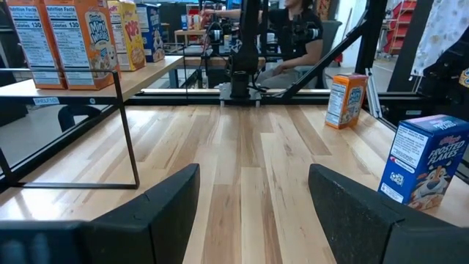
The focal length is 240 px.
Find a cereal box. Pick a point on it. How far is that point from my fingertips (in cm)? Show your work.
Where the fingertips would meet: at (258, 175), depth ≈ 11.0 cm
Cereal box: at (78, 17), depth ≈ 28.9 cm
Ahead = object depth − fingertip depth = 28.9 − 11.0 = 17.9 cm
Right of the fingertips ≈ -20.4 cm
Down from the fingertips ≈ -16.3 cm
Total distance = √(ahead² + right² + down²) = √(17.9² + (-20.4)² + (-16.3)²) = 31.7 cm
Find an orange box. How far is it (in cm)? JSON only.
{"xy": [28, 12], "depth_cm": 29.1}
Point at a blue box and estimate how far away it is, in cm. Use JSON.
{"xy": [149, 28], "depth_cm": 52.5}
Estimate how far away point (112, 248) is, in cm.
4.4
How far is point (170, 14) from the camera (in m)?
2.784
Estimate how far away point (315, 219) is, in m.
0.311
